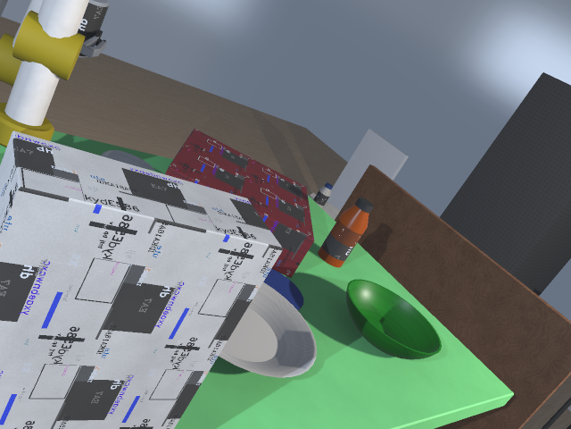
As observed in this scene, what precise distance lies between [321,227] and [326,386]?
49.5cm

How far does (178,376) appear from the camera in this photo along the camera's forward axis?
34.7 cm

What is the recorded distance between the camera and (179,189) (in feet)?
1.046

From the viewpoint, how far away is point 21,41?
0.644 m

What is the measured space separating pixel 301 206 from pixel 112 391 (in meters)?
0.579

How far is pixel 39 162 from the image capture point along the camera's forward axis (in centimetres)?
26.0

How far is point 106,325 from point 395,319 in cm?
59.9

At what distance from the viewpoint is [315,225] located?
1.057 meters

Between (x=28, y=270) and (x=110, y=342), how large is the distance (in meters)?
0.072

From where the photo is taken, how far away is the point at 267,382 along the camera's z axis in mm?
553

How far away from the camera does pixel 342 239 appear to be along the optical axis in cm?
90.3

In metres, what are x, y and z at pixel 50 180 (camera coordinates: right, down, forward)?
(-0.112, -0.016, 0.250)

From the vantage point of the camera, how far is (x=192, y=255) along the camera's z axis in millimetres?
295

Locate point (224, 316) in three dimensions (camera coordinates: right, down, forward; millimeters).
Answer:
(-39, 65, 334)

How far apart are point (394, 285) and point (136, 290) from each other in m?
0.765

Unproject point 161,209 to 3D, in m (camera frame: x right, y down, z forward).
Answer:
(-0.067, -0.003, 0.284)

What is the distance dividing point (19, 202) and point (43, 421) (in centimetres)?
15.5

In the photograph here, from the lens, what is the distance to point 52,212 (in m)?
0.245
